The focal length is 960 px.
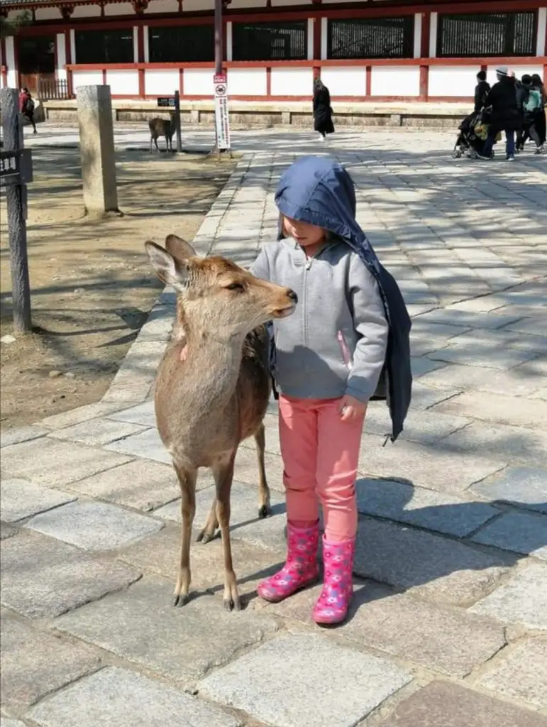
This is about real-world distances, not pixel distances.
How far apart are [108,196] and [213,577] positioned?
913 centimetres

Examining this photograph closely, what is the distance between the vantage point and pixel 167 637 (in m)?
2.93

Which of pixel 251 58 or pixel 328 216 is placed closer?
pixel 328 216

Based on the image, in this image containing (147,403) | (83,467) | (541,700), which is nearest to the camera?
(541,700)

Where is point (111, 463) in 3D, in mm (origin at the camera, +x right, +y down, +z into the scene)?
(-743, 456, 4375)

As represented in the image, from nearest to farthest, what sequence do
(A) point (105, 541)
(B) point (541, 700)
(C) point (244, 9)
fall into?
(B) point (541, 700), (A) point (105, 541), (C) point (244, 9)

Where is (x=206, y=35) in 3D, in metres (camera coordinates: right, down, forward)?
(-2.13, -10.48, 30.61)

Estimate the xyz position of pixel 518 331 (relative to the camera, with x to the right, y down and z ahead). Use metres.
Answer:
(1.58, -0.21, 6.15)

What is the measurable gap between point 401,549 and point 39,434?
227 cm

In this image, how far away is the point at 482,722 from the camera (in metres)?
2.40

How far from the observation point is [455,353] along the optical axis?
5.73 m

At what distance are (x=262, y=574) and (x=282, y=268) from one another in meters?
1.08

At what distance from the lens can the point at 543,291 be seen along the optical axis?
7234 millimetres

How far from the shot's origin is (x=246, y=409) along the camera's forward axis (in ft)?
10.5

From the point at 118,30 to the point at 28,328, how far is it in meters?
28.4

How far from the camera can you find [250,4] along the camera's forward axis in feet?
95.5

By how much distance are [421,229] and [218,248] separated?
230 centimetres

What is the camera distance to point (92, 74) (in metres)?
33.8

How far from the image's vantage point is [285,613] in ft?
9.98

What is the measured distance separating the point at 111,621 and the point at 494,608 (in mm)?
1210

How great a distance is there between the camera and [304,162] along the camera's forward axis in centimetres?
291

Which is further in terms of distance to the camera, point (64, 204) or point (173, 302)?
point (64, 204)
